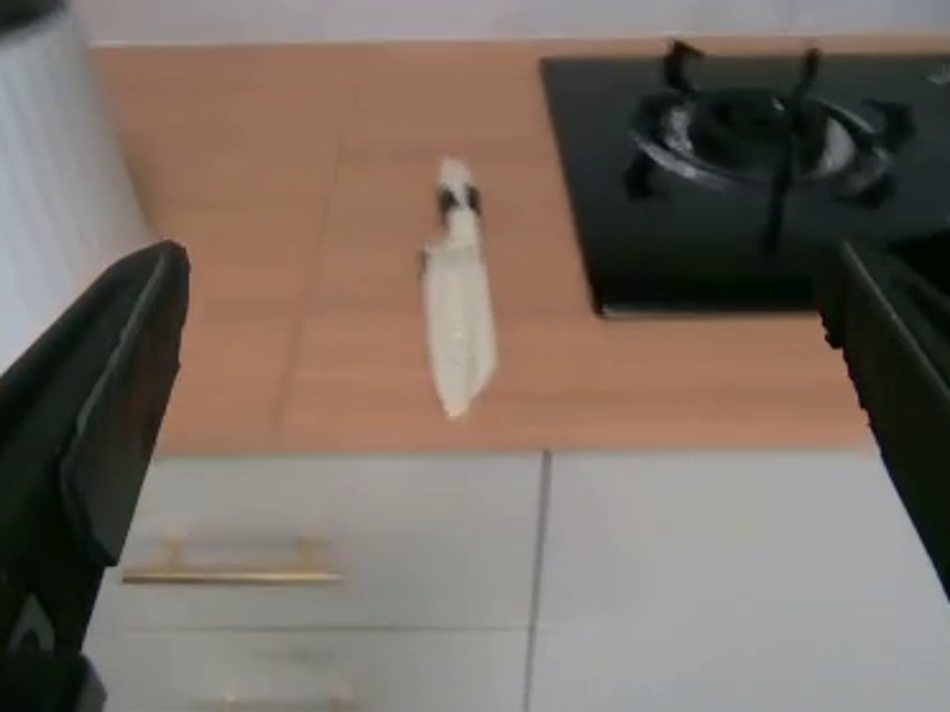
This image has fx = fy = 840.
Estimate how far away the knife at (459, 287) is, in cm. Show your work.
Real size ≈ 4.1 cm
Endpoints: (423, 290), (487, 285)
Apparent size = √((487 - 423)² + (290 - 285)²) = 64 px
Depth = focal length × real size / apparent size = 840 × 4.1 / 64 = 53.8 cm
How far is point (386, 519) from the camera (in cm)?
52.3
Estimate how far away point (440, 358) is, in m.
0.484
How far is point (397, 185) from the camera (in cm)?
66.6
